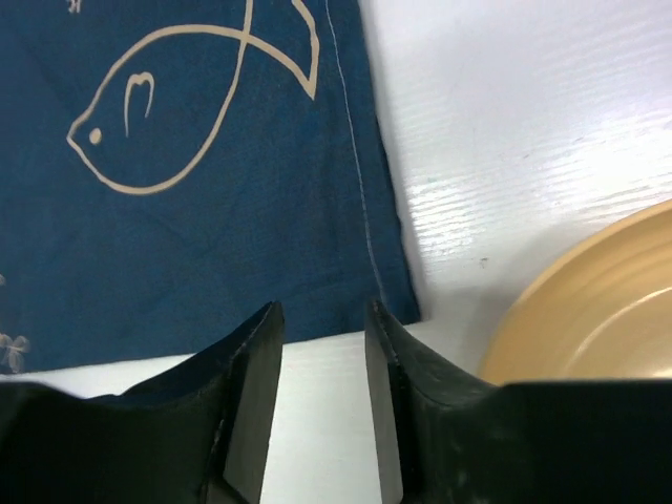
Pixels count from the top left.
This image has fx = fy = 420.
The estimated distance from the surface at (x=274, y=227) to the surface at (x=291, y=352) is 7.1 cm.
The image puts the surface at (x=413, y=145) at a depth of 19.4 cm.
The surface at (x=274, y=227) has a depth from the camera of 23.4 cm.
